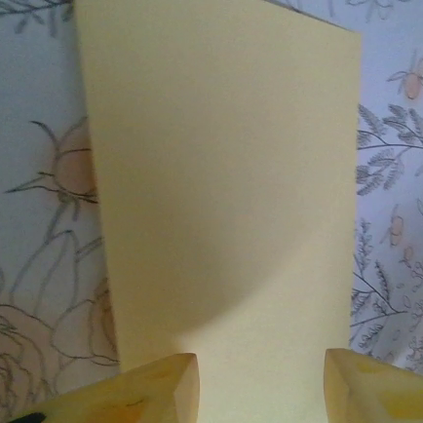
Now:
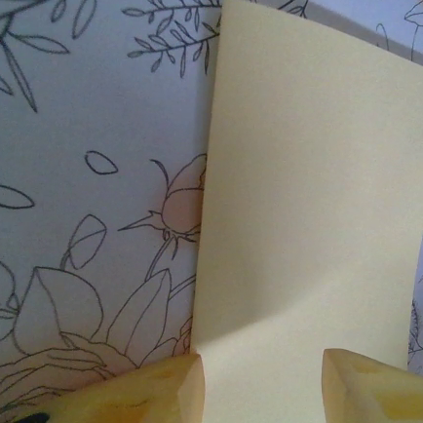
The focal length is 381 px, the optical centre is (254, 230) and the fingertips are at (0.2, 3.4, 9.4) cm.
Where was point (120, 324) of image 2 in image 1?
[24, 286]
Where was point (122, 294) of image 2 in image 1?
[21, 257]
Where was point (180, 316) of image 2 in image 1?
[92, 278]
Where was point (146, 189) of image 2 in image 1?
[31, 151]
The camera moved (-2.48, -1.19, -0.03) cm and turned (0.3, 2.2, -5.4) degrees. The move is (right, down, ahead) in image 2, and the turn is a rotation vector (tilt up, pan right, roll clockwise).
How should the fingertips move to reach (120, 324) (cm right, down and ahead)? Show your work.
Match in image 1: (24, 286)
Lens distortion: small
Without the rotation = (24, 286) rotated by (-0.3, -2.2, 5.4) degrees = (-1, 266)
Disparity in x = -1 - 120 = -121 px
Pixels from centre = -1 - 254 = -255 px
Depth = (focal length * move right - pixels from centre * move ahead) / disparity = (381 * (-2.48) - (-255) * (-0.03)) / (-121) = (-944.88 - 7.65) / (-121) = -952.53 / (-121) = 7.9 cm
Right of the camera = (x - centre x) * depth / focal length = (120 - 254) * 7.9 / 381 = -2.8 cm
Down from the camera = (y - centre y) * depth / focal length = (324 - 230) * 7.9 / 381 = 1.9 cm
From the fingertips = (right, down, depth) - fingertips = (-2.8, 1.9, 7.9) - (0.2, 3.4, 9.4) = (-3.0, -1.5, -1.5) cm
Would the fingertips close on that exact spot? no
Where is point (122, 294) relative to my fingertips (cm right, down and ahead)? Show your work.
Match in image 1: (21, 257)
Lens distortion: small
Without the rotation = (21, 257) rotated by (-0.3, -2.2, 5.4) degrees = (-1, 236)
Disparity in x = -1 - 122 = -123 px
Pixels from centre = -1 - 254 = -255 px
Depth = (focal length * move right - pixels from centre * move ahead) / disparity = (381 * (-2.48) - (-255) * (-0.03)) / (-123) = (-944.88 - 7.65) / (-123) = -952.53 / (-123) = 7.7 cm
Right of the camera = (x - centre x) * depth / focal length = (122 - 254) * 7.7 / 381 = -2.7 cm
Down from the camera = (y - centre y) * depth / focal length = (294 - 230) * 7.7 / 381 = 1.3 cm
From the fingertips = (right, down, depth) - fingertips = (-2.7, 1.3, 7.7) - (0.2, 3.4, 9.4) = (-2.9, -2.1, -1.7) cm
Would the fingertips close on that exact spot? no
